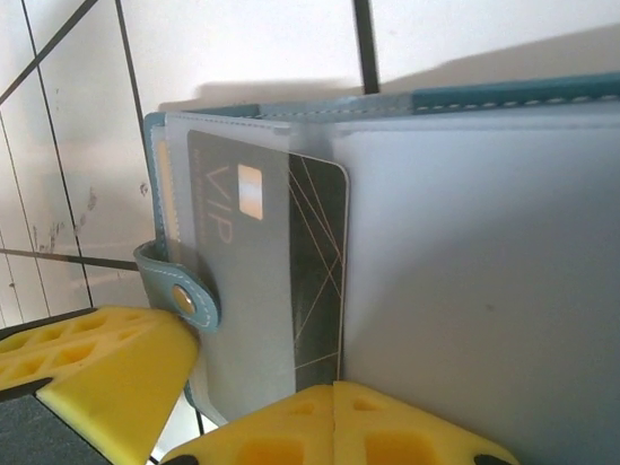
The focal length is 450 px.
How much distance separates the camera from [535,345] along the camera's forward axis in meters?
0.059

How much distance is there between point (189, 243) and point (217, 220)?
2.0 cm

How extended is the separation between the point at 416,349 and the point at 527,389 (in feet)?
0.061

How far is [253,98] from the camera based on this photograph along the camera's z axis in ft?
0.361

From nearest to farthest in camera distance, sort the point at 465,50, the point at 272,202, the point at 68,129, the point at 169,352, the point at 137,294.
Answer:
the point at 465,50 < the point at 272,202 < the point at 169,352 < the point at 137,294 < the point at 68,129

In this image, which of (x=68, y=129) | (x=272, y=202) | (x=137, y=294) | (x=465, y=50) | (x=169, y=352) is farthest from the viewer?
(x=68, y=129)

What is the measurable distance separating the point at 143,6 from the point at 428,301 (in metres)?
0.127

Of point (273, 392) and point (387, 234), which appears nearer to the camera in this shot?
point (387, 234)

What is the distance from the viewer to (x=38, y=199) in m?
0.271

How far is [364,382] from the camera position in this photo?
0.280 feet

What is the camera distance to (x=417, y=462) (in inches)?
2.72

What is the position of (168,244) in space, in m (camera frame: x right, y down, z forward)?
(-0.043, 0.004, 0.136)

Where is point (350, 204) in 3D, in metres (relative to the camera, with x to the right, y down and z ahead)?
(0.007, -0.005, 0.078)

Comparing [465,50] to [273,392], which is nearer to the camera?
[465,50]

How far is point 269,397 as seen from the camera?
10.9 centimetres

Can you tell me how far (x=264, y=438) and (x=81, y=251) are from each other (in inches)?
7.74

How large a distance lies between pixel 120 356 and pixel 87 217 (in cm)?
11.8

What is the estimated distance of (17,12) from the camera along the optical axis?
22.8 centimetres

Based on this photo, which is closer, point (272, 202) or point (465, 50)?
point (465, 50)

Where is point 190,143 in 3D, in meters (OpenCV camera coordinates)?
(-0.030, -0.022, 0.113)

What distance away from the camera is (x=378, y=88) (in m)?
0.084

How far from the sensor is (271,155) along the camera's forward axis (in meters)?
0.088

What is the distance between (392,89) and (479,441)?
0.199 ft
